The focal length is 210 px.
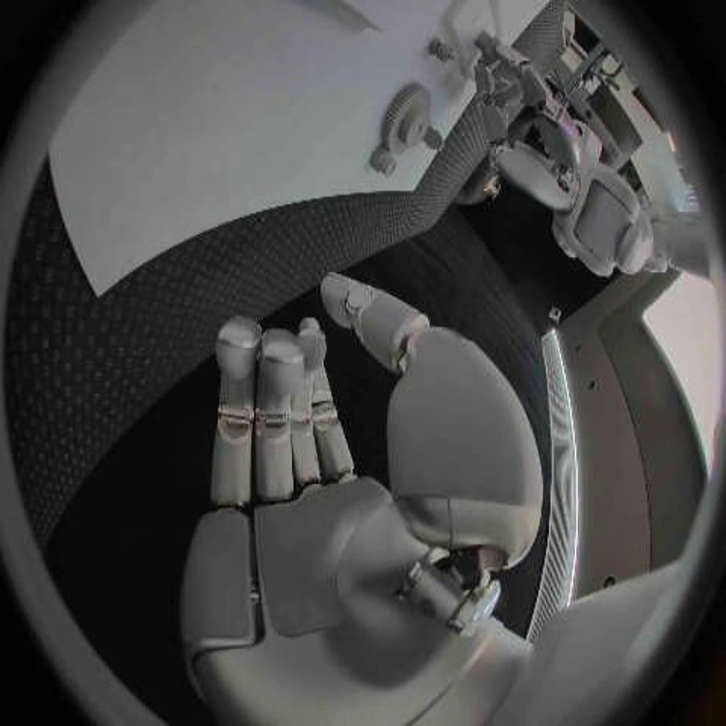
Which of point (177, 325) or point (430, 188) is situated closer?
point (177, 325)

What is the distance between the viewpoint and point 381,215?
293mm

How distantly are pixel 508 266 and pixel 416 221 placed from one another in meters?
2.228

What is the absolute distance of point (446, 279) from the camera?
5.535 feet

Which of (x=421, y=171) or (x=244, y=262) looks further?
(x=421, y=171)

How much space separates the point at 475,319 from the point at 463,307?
141 millimetres

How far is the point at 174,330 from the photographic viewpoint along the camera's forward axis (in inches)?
4.85

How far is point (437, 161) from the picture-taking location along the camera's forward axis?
27.0cm

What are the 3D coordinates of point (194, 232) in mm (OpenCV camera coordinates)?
(-95, -61, 87)

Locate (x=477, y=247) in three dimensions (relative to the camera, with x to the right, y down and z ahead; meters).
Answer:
(1.375, -1.050, 1.953)

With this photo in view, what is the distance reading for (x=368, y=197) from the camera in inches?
8.70

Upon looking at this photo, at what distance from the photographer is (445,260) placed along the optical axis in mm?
1770

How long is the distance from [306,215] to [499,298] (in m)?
2.267

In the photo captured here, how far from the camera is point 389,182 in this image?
0.221 meters

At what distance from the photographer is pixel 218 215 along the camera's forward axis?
0.094 m

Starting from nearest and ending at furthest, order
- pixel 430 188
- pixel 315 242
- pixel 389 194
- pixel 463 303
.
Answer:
pixel 315 242 < pixel 389 194 < pixel 430 188 < pixel 463 303

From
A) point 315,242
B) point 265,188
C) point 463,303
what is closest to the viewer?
point 265,188

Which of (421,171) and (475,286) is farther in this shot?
(475,286)

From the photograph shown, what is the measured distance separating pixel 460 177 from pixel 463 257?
169.5cm

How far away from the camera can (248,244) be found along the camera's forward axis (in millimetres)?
136

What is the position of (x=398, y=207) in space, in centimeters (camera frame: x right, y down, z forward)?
(7.4, -21.7, 31.7)

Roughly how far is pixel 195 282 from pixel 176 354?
0.066 m

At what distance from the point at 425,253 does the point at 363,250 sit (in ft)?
5.417
